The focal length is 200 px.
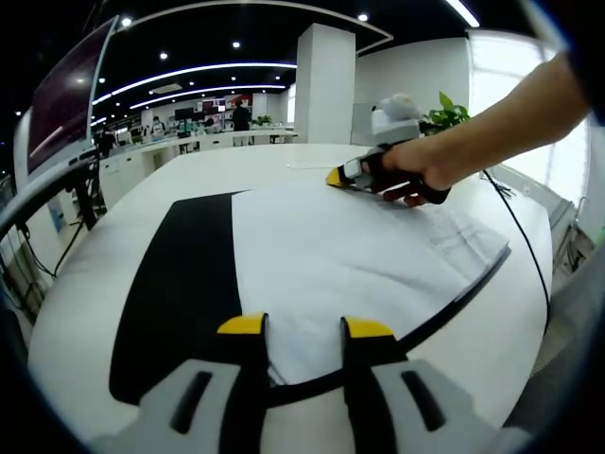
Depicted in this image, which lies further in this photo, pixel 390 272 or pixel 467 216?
pixel 467 216

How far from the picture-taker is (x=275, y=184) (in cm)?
36.8

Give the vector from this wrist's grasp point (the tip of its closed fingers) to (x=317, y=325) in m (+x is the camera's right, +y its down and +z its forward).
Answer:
(0.005, 0.005, 0.000)

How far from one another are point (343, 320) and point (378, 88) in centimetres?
385.6

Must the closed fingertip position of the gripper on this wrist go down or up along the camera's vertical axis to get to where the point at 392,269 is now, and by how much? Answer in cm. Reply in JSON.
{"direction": "up", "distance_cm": 2.2}

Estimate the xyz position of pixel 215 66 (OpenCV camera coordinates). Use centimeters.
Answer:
(-213.5, -382.7, 324.2)

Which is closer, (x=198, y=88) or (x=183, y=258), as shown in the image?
(x=183, y=258)

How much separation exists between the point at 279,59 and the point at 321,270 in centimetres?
559.2

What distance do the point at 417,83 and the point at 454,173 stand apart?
315.1 centimetres

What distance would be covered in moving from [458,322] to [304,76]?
3225 mm

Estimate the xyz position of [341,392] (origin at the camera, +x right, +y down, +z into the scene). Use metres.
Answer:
(0.020, 0.090, 0.078)

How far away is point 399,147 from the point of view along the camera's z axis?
222 mm

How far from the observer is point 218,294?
0.451 ft

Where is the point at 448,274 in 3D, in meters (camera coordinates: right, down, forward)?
(0.133, 0.044, 0.145)

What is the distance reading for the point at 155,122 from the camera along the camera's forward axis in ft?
12.442

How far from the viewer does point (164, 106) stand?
4.545 metres

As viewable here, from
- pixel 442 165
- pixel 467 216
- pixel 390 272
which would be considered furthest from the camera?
pixel 467 216

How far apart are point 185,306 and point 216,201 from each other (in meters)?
0.204

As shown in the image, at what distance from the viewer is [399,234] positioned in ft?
0.683

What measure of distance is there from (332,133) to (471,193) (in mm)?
2649

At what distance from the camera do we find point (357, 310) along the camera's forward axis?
0.408ft

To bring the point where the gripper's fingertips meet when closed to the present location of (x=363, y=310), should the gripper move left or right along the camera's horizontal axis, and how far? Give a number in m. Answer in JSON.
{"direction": "right", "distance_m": 0.037}

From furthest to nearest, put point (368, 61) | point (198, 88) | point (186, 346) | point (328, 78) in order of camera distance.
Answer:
point (198, 88)
point (368, 61)
point (328, 78)
point (186, 346)

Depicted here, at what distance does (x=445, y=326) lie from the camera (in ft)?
0.357

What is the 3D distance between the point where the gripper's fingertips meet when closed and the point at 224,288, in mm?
73

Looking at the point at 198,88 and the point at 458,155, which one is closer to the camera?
the point at 458,155

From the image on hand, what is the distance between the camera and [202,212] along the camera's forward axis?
260 mm
